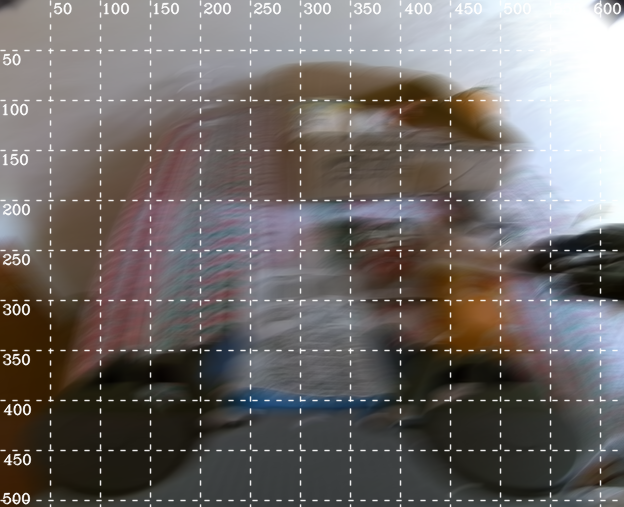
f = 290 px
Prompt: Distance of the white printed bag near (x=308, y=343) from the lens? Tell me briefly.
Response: 17.6 cm from the camera.

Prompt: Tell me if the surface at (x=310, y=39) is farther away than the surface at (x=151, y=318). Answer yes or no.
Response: yes

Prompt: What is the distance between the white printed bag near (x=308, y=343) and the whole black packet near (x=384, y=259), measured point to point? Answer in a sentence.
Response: I'd say 7.8 cm.

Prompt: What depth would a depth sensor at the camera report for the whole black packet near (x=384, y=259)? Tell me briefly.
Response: Maybe 20.0 cm.

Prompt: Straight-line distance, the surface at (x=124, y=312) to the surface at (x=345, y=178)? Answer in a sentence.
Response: I'd say 21.1 cm.

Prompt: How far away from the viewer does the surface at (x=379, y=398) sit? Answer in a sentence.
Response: Its depth is about 15.0 cm.

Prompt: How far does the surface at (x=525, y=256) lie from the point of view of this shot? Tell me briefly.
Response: 20.6 cm from the camera.

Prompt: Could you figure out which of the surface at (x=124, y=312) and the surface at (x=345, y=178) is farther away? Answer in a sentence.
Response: It would be the surface at (x=345, y=178).

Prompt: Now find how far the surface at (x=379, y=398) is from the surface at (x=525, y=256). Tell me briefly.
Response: roughly 18.3 cm

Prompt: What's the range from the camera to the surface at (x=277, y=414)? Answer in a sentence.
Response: That's 6.0 cm.

